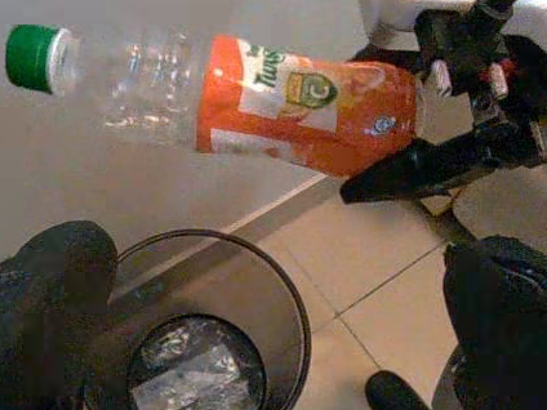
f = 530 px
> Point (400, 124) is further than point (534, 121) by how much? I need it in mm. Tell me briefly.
Around 36 mm, I think.
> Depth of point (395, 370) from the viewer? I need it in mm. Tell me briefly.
Point (395, 370) sits about 825 mm away.
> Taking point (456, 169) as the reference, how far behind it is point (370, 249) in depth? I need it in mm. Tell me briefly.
Around 679 mm, I think.
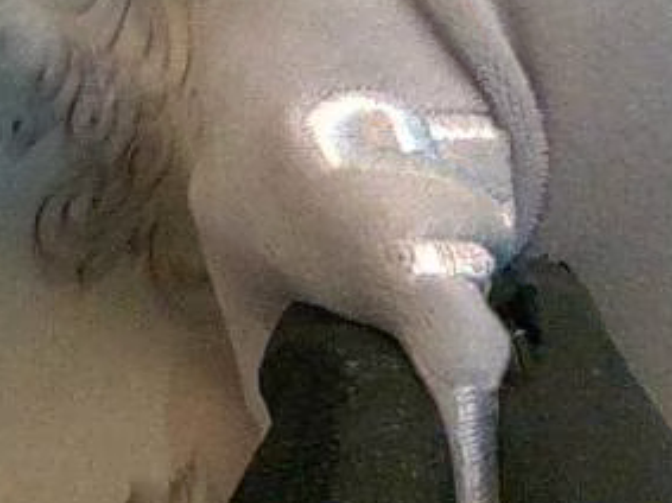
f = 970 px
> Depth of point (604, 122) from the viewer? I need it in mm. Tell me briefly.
Point (604, 122) sits about 96 mm away.
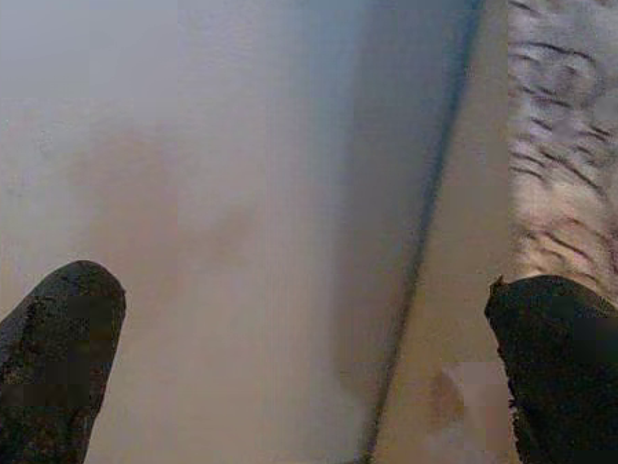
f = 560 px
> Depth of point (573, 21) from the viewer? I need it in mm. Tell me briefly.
Point (573, 21) sits about 171 mm away.
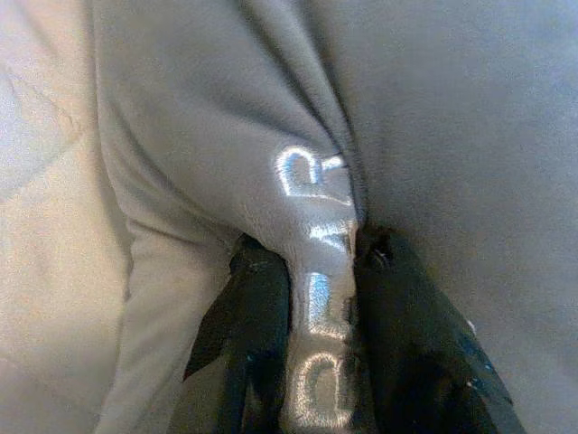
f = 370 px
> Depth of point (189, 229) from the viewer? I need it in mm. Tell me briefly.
Point (189, 229) sits about 107 mm away.
